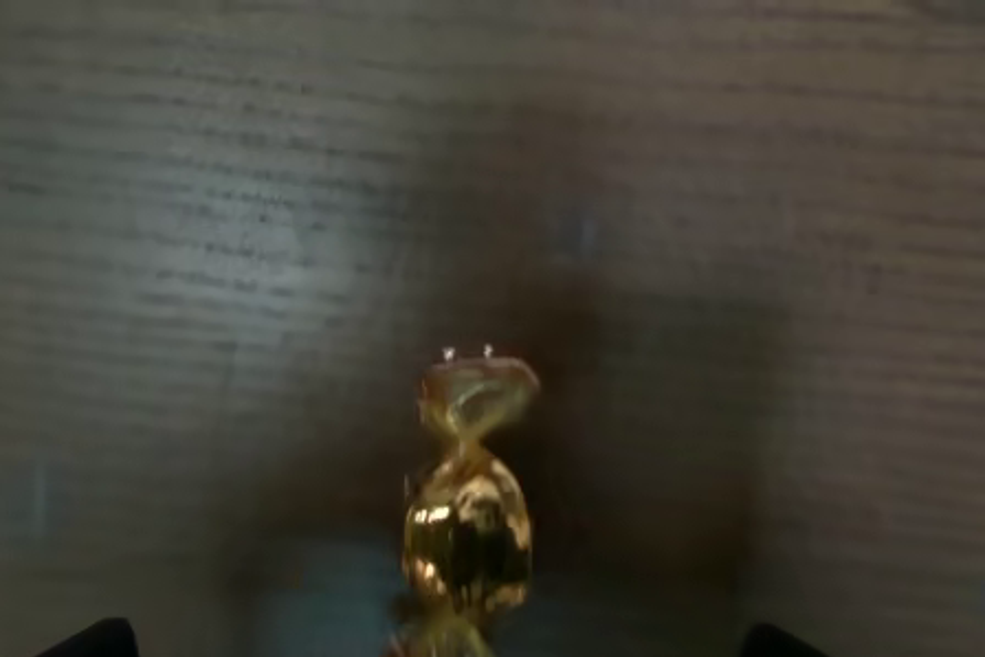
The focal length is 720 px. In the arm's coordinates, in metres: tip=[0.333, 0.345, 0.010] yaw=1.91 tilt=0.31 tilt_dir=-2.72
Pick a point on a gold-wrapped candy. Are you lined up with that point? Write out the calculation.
Gold-wrapped candy: pixel (469, 524)
Going straight down, the gripper lands at: (448, 597)
Error right in the picture ≈ 0.003 m
Error up in the picture ≈ 0.012 m
Picture right, in the arm's axes = (cos(yaw), sin(yaw)) = (cos(1.91), sin(1.91)) = (-0.333, 0.943)
Picture up, in the arm's axes = (-sin(yaw), cos(yaw)) = (-0.943, -0.333)
Move = error right * picture right + error up * picture up = 0.003 * (-0.333, 0.943) + 0.012 * (-0.943, -0.333) = (-0.012, -0.001) m
Target = tip + move = (0.333, 0.345) + (-0.012, -0.001) = (0.321, 0.344) m
Distance to move = sqrt((-0.012)^2 + (-0.001)^2) = 0.012 m
Lined up (within 0.02 m)? 0.012 < 0.02, so yes
